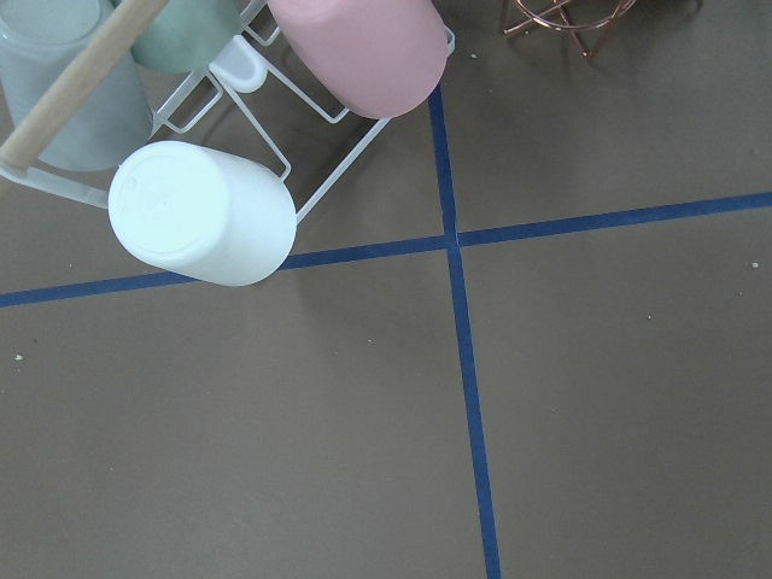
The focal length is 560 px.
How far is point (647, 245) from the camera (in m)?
0.38
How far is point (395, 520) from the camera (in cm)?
40.2
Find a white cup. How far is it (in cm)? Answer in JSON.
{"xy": [199, 211], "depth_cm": 24.8}
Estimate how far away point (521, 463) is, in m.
0.39
